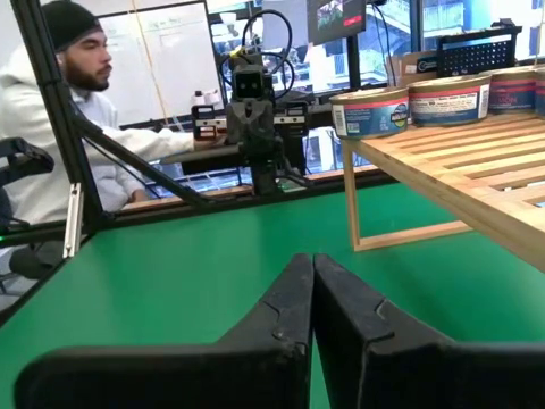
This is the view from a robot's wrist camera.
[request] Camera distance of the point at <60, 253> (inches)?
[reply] 26.5 inches.
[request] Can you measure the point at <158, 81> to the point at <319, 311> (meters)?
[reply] 3.500 meters.
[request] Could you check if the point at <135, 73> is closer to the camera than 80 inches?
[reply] No.
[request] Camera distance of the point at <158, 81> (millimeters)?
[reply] 3251 millimeters.
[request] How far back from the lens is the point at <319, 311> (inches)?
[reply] 3.4 inches.
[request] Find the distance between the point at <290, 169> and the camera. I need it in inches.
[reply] 32.0 inches.
